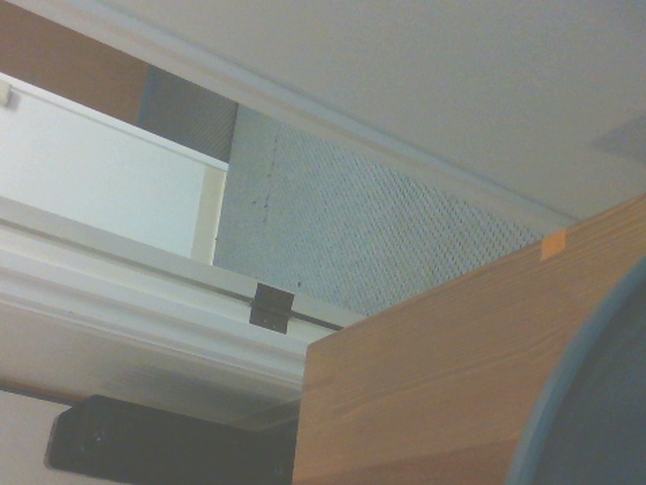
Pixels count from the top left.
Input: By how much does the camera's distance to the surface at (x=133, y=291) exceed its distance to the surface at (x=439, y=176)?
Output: 0.79 meters
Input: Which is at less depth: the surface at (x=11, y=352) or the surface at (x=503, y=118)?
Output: the surface at (x=503, y=118)
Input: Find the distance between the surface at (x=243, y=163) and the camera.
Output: 3.55 meters
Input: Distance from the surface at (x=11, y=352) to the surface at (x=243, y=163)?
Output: 1.63 meters
